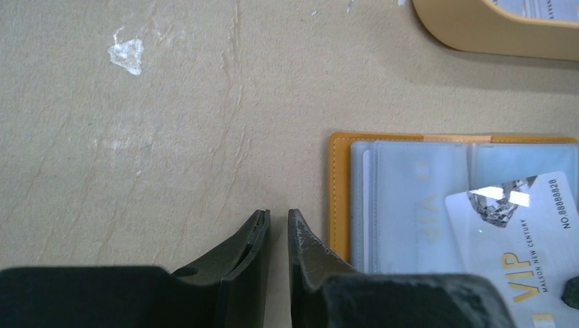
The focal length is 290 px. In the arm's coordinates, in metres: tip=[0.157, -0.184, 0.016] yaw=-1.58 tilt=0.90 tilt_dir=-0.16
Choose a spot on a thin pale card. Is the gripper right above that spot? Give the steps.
Thin pale card: at (513, 219)
Spot straight below the gripper: (276, 214)
Gap right in the picture ≈ 0.118 m
Gap up in the picture ≈ -0.001 m
Picture right, in the arm's axes = (cos(yaw), sin(yaw)) = (cos(-1.58), sin(-1.58)) = (-0.009, -1.000)
Picture up, in the arm's axes = (-sin(yaw), cos(yaw)) = (1.000, -0.009)
Move = gap right * picture right + gap up * picture up = 0.118 * (-0.009, -1.000) + (-0.001) * (1.000, -0.009) = (-0.002, -0.118) m
New position = tip + move = (0.157, -0.184) + (-0.002, -0.118) = (0.155, -0.302) m
Distance to move = sqrt((-0.002)^2 + (-0.118)^2) = 0.118 m
Lined up (within 0.02 m)? 0.118 >= 0.02, so no
